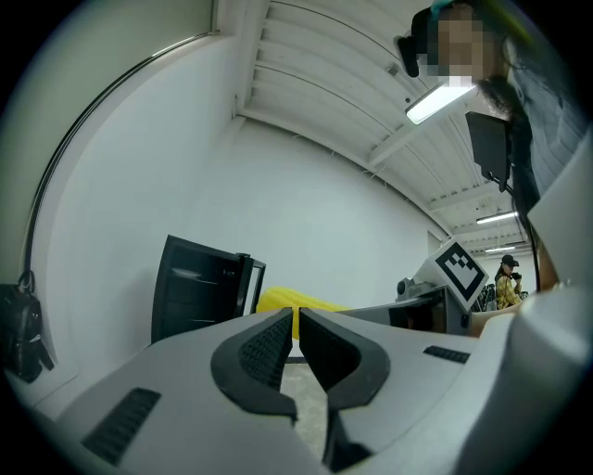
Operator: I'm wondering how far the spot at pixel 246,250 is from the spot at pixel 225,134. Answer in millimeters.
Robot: around 1397 millimeters
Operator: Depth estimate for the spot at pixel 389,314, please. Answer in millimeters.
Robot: around 101 millimeters
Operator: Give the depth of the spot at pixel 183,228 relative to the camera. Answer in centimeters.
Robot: around 108.9 centimeters
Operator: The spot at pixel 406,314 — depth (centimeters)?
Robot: around 9.6 centimeters
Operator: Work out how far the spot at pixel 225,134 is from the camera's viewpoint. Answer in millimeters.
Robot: around 1341 millimeters
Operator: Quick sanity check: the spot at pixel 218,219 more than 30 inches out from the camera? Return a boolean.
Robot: true
